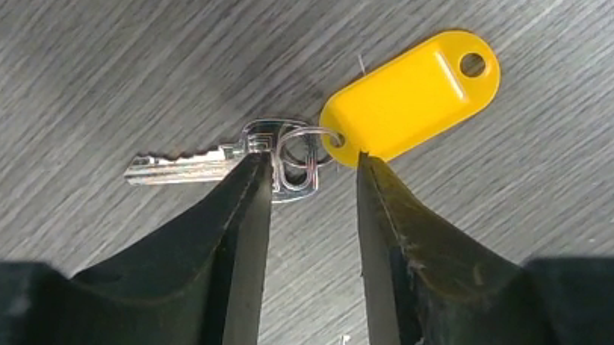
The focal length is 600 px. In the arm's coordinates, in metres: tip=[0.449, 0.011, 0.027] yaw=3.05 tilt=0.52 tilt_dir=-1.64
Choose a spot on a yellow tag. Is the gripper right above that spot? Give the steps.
Yellow tag: at (445, 79)
Going straight down, the gripper lands at: (313, 149)
Error right in the image ~ 0.033 m
Error up in the image ~ 0.020 m
Image right, in the arm's axes = (cos(yaw), sin(yaw)) = (cos(3.05), sin(3.05)) = (-0.996, 0.091)
Image up, in the arm's axes = (-sin(yaw), cos(yaw)) = (-0.091, -0.996)
Move = error right * image right + error up * image up = 0.033 * (-0.996, 0.091) + 0.020 * (-0.091, -0.996) = (-0.035, -0.017) m
New position = tip + move = (0.449, 0.011) + (-0.035, -0.017) = (0.414, -0.006) m
Distance to move = sqrt((-0.035)**2 + (-0.017)**2) = 0.039 m
Lined up (within 0.02 m)? 0.039 >= 0.02, so no
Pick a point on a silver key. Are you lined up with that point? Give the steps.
Silver key: at (210, 165)
Going straight down, the gripper lands at: (313, 149)
Error right in the image ~ -0.028 m
Error up in the image ~ -0.006 m
Image right, in the arm's axes = (cos(yaw), sin(yaw)) = (cos(3.05), sin(3.05)) = (-0.996, 0.091)
Image up, in the arm's axes = (-sin(yaw), cos(yaw)) = (-0.091, -0.996)
Move = error right * image right + error up * image up = -0.028 * (-0.996, 0.091) + (-0.006) * (-0.091, -0.996) = (0.028, 0.003) m
New position = tip + move = (0.449, 0.011) + (0.028, 0.003) = (0.477, 0.014) m
Distance to move = sqrt(0.028**2 + 0.003**2) = 0.028 m
Lined up (within 0.02 m)? 0.028 >= 0.02, so no
